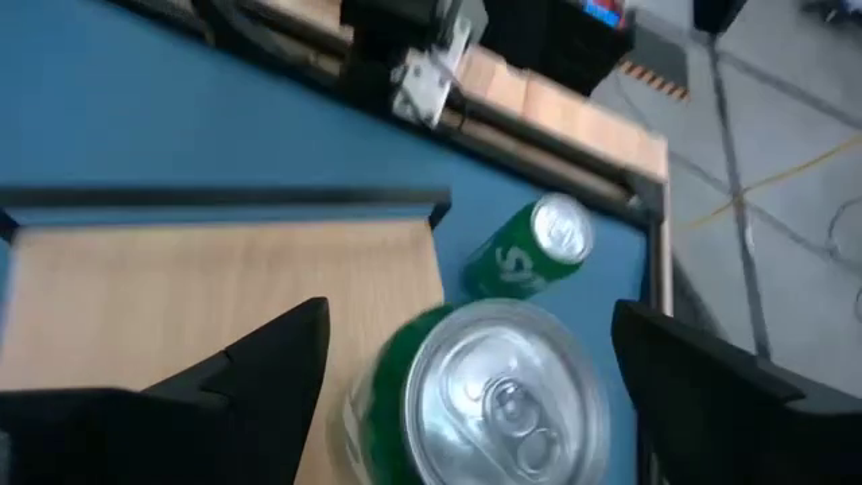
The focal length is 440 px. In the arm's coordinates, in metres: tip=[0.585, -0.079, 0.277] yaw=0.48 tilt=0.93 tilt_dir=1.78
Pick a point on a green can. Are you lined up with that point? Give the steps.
Green can: pixel (486, 396)
Going straight down, the gripper lands at: (473, 321)
Gap right in the image ≈ 0.004 m
Gap up in the image ≈ -0.018 m
Image right, in the arm's axes = (cos(yaw), sin(yaw)) = (cos(0.48), sin(0.48)) = (0.887, 0.462)
Image up, in the arm's axes = (-sin(yaw), cos(yaw)) = (-0.462, 0.887)
Move = gap right × image right + gap up × image up = 0.004 × (0.887, 0.462) + (-0.018) × (-0.462, 0.887) = (0.012, -0.014) m
Goal = tip + move = (0.585, -0.079) + (0.012, -0.014) = (0.597, -0.093) m
Distance to move = √(0.012² + (-0.014)²) = 0.018 m
Lined up (within 0.02 m)? 0.018 < 0.02, so yes
